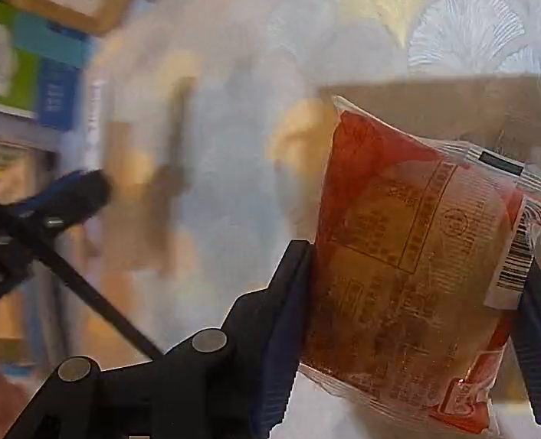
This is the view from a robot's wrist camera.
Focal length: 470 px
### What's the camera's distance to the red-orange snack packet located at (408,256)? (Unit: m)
0.099 m.

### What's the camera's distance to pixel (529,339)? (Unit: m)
0.084 m.

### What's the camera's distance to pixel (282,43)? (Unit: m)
0.268 m.

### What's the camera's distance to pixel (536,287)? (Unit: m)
0.088 m.

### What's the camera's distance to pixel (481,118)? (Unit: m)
0.187 m.

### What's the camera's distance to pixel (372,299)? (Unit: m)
0.103 m.

